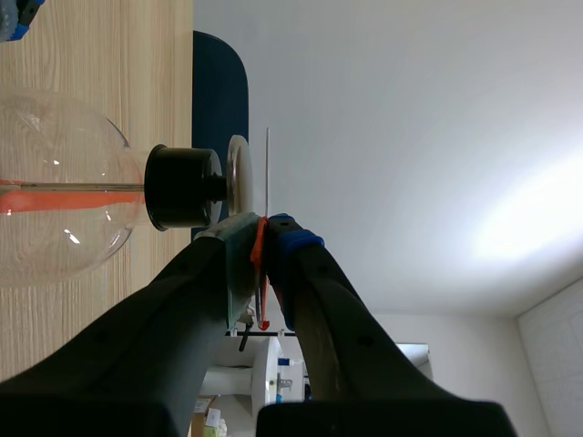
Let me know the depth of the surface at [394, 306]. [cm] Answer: 247.1 centimeters.
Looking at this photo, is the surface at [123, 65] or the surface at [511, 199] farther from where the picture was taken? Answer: The surface at [511, 199].
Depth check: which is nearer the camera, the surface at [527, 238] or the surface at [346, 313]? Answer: The surface at [346, 313].
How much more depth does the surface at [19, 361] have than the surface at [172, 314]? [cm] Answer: 15.1 centimeters.
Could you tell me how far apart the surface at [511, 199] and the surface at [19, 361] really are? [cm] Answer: 166.8 centimeters.
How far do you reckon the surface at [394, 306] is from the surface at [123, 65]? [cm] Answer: 241.8 centimeters.
